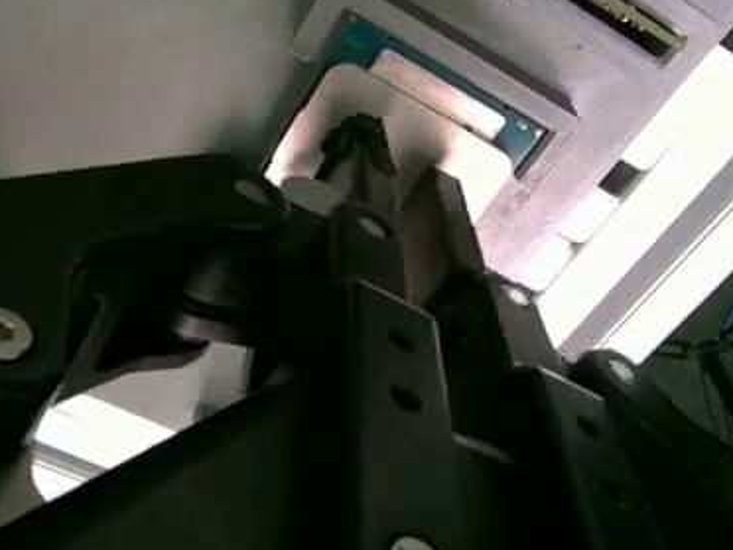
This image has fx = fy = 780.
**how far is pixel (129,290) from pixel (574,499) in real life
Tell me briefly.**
About 58 mm apart.

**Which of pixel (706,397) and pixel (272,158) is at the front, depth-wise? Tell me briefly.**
Pixel (272,158) is nearer the lens.

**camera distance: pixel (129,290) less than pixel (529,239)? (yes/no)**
yes

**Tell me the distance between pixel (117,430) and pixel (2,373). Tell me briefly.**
Straight line: 172 mm.

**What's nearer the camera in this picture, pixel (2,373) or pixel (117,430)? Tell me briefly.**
That's pixel (2,373).

